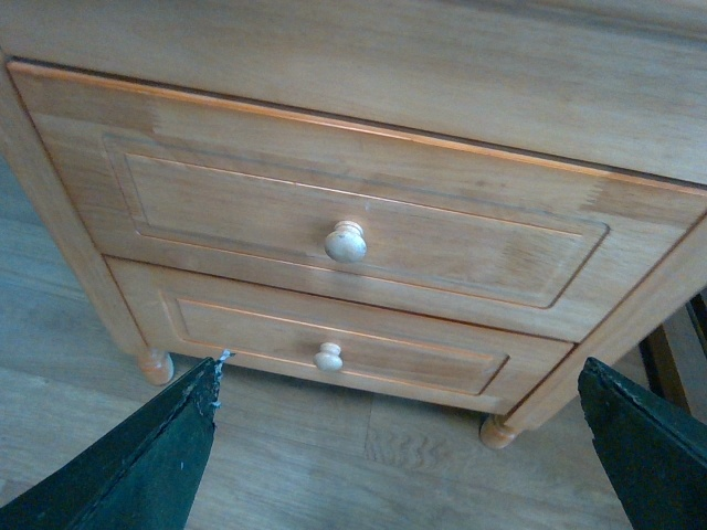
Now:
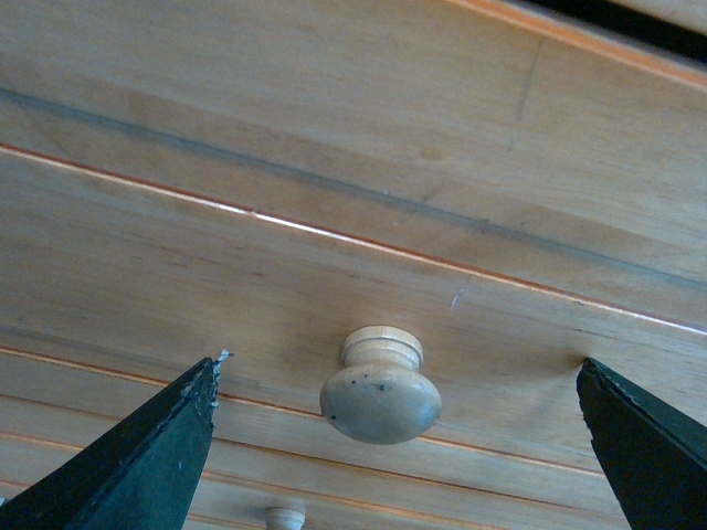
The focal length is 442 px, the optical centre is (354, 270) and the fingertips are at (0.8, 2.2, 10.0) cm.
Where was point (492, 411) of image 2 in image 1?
[400, 258]
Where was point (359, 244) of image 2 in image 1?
[330, 190]
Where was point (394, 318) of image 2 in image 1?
[348, 217]
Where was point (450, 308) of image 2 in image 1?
[366, 211]
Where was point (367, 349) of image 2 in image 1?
[339, 228]
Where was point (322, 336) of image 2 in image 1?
[325, 227]
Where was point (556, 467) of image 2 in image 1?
[442, 290]
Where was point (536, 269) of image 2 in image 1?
[388, 194]
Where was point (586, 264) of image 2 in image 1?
[403, 190]
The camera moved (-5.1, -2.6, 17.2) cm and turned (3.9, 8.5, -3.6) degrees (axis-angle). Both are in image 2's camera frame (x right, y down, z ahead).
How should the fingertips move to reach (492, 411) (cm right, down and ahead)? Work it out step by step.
In image 1: (400, 258)
Lens distortion: small
With the camera's turn undone = (400, 258) rotated by (-3.9, -8.5, 3.6) degrees = (334, 289)
Disparity in x = 334 - 492 = -158 px
Pixels from centre = 334 - 354 = -20 px
Depth = (focal length * move right - pixels from centre * move ahead) / disparity = (442 * (-5.1) - (-20) * 17.2) / (-158) = (-2254.2 - (-344)) / (-158) = -1910.2 / (-158) = 12.1 cm
Right of the camera = (x - centre x) * depth / focal length = (492 - 354) * 12.1 / 442 = 3.8 cm
Down from the camera = (y - centre y) * depth / focal length = (411 - 270) * 12.1 / 442 = 3.9 cm
From the fingertips = (right, down, depth) - fingertips = (3.8, 3.9, 12.1) - (0.8, 2.2, 10.0) = (3.0, 1.7, 2.1) cm
Between the fingers? no
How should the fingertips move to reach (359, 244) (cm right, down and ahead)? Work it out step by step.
In image 1: (330, 190)
Lens distortion: small
With the camera's turn undone = (330, 190) rotated by (-3.9, -8.5, 3.6) degrees = (268, 216)
Disparity in x = 268 - 359 = -91 px
Pixels from centre = 268 - 354 = -86 px
Depth = (focal length * move right - pixels from centre * move ahead) / disparity = (442 * (-5.1) - (-86) * 17.2) / (-91) = (-2254.2 - (-1479.2)) / (-91) = -775 / (-91) = 8.5 cm
Right of the camera = (x - centre x) * depth / focal length = (359 - 354) * 8.5 / 442 = 0.1 cm
Down from the camera = (y - centre y) * depth / focal length = (244 - 270) * 8.5 / 442 = -0.5 cm
From the fingertips = (right, down, depth) - fingertips = (0.1, -0.5, 8.5) - (0.8, 2.2, 10.0) = (-0.7, -2.7, -1.5) cm
Between the fingers? no
